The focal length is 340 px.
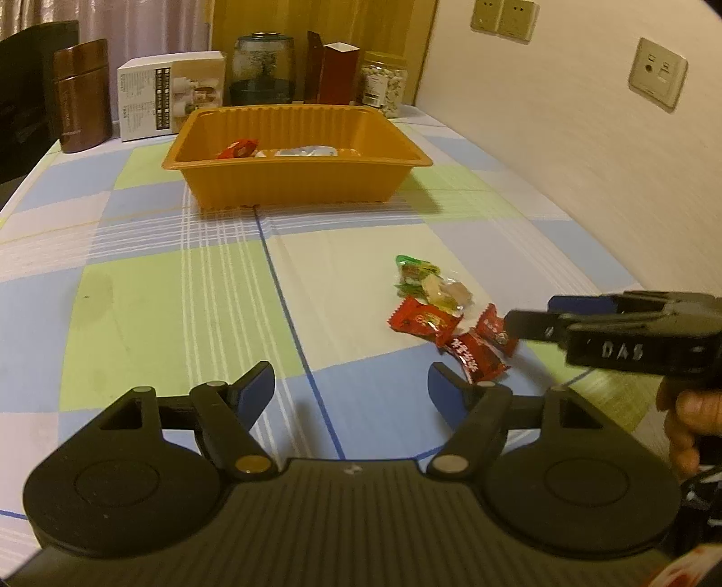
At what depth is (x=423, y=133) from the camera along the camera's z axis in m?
0.622

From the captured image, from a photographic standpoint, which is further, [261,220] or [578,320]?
[261,220]

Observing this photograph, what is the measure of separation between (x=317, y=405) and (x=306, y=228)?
0.602 ft

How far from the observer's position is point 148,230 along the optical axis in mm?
290

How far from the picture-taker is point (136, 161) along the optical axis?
0.393 metres

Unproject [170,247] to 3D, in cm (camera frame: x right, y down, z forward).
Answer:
(-16.6, -3.6, 27.8)

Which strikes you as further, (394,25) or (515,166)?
(394,25)

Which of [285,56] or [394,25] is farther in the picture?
[394,25]

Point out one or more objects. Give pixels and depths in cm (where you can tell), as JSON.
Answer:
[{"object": "red carton", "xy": [334, 72], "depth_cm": 53.5}, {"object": "glass jar", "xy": [264, 68]}, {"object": "red wrapper", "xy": [237, 148], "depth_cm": 38.6}, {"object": "brown canister", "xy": [84, 95]}, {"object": "pale packet", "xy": [307, 151]}, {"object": "white box", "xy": [172, 95], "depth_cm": 42.8}]

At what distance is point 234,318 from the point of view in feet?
0.768

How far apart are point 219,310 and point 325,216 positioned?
0.157 metres

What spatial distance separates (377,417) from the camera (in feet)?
0.639

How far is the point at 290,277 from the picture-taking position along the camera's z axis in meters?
0.274

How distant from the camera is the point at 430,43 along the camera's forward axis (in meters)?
0.664

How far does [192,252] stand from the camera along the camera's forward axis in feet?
0.911

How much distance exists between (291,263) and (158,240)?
134 millimetres

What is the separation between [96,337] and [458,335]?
26.7cm

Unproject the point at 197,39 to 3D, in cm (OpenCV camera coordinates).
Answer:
(-63.6, -101.6, 100.8)
